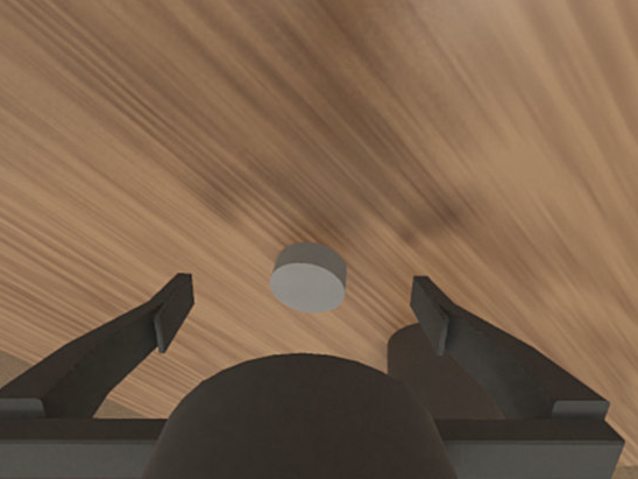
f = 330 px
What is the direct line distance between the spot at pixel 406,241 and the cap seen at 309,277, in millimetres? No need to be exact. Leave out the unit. 55
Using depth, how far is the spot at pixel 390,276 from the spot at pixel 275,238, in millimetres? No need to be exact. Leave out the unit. 70
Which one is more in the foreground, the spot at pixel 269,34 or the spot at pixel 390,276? spot at pixel 269,34
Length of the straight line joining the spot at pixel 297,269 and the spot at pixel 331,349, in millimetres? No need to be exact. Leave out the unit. 108
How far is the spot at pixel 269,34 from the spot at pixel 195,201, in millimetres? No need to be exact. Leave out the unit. 95
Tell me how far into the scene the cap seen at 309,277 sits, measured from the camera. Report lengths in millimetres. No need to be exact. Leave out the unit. 183
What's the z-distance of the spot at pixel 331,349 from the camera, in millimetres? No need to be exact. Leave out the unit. 261
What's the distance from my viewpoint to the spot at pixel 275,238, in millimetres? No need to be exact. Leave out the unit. 190
